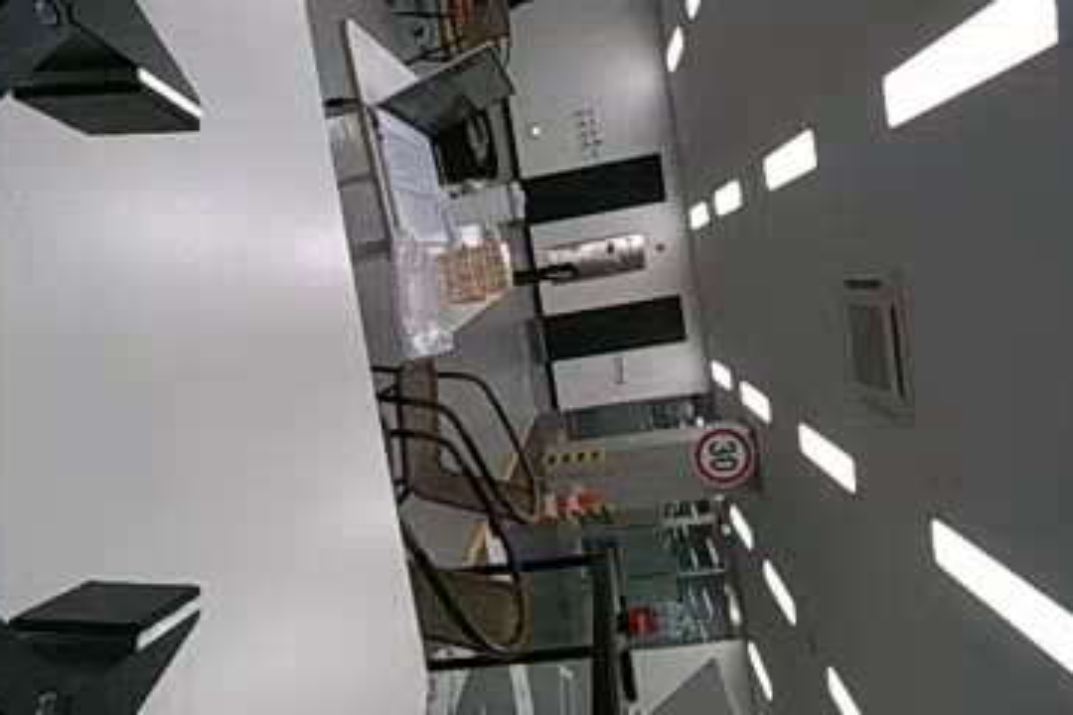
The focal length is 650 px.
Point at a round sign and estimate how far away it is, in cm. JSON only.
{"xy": [722, 448], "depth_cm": 480.0}
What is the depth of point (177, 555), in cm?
34.4
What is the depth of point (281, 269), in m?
0.506
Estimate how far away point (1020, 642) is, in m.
3.064
